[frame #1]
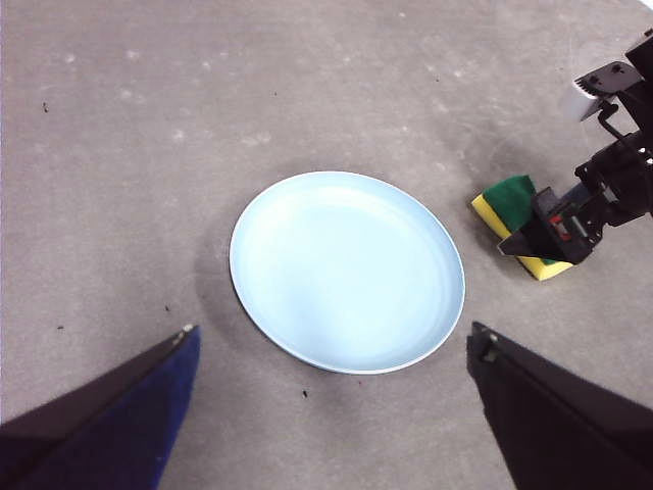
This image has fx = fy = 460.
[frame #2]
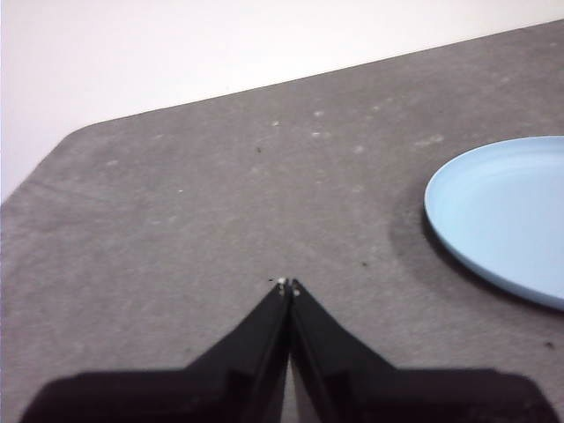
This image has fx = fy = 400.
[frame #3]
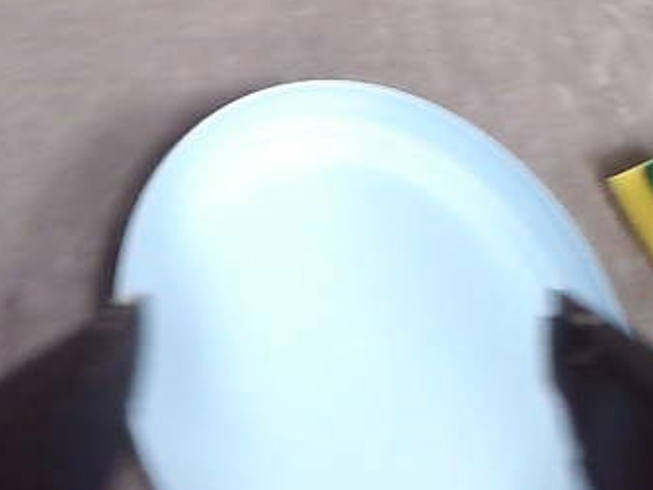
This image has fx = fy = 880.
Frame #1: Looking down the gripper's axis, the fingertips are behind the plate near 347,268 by 26.3cm.
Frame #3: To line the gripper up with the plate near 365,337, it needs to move 0.6cm to the right.
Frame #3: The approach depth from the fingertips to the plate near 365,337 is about 16.3cm.
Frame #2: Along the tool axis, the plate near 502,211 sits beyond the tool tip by 18.6cm.
